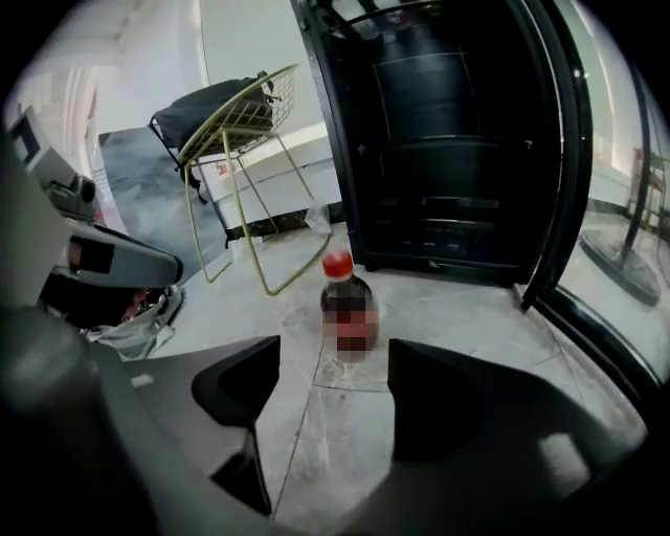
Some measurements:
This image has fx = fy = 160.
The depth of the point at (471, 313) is 8.5 inches.
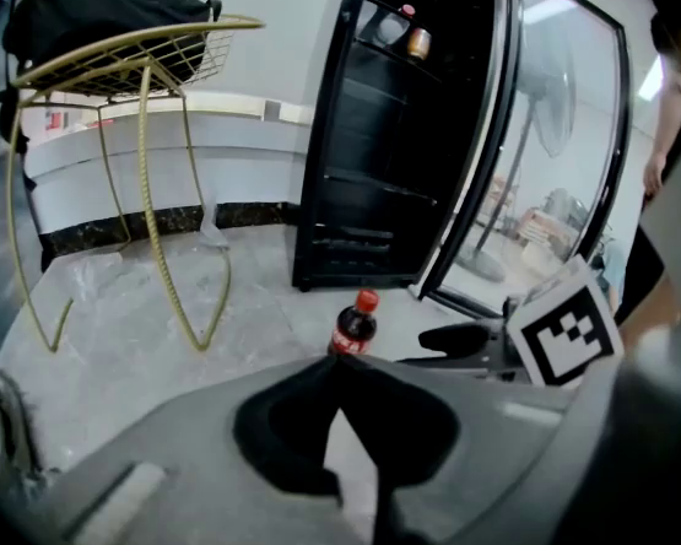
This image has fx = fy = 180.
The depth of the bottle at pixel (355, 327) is 10.1 inches.
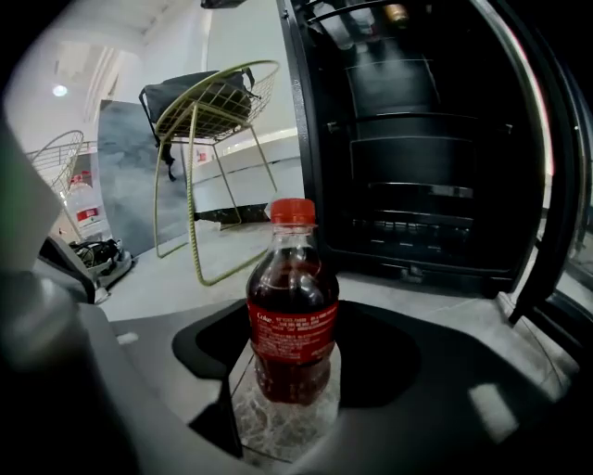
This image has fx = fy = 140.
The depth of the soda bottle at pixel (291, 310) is 2.5 inches.
